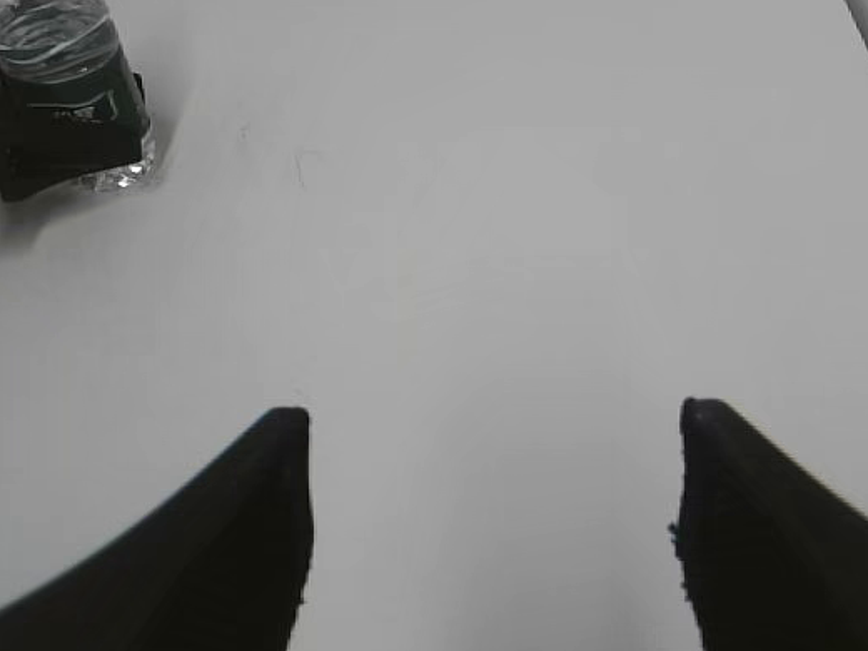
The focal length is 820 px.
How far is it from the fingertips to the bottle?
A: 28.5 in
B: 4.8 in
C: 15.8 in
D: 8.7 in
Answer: C
